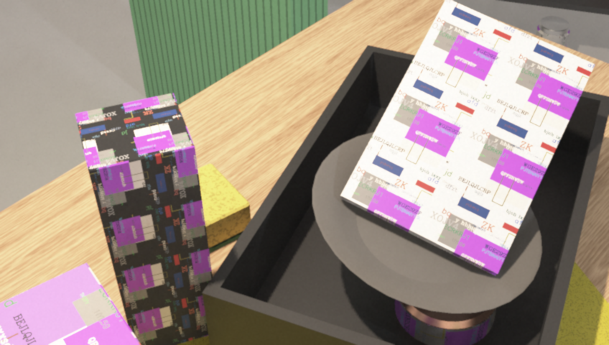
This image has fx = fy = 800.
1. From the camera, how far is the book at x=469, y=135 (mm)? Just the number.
696
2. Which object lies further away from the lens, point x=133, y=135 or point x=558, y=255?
point x=558, y=255
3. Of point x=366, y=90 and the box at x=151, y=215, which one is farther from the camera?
point x=366, y=90
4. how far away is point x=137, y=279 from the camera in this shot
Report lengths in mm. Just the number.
613
